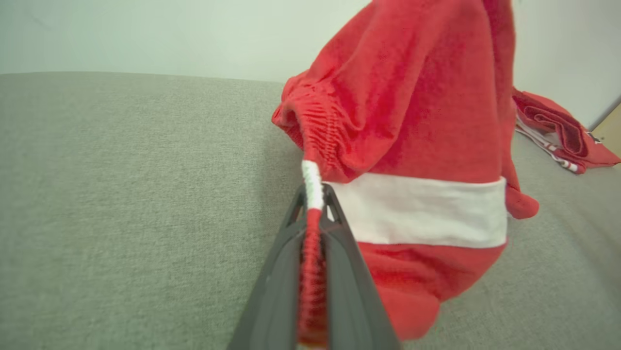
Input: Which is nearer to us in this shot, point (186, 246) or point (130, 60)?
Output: Should be point (186, 246).
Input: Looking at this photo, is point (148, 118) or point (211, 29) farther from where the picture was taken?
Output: I'd go with point (211, 29).
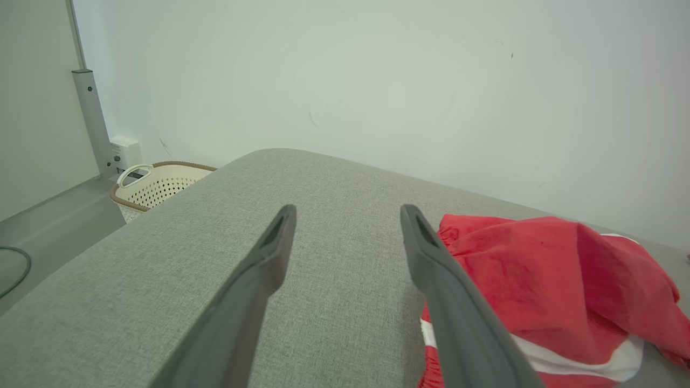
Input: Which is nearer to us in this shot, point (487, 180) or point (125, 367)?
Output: Should be point (125, 367).
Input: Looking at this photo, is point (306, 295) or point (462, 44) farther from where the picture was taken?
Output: I'd go with point (462, 44).
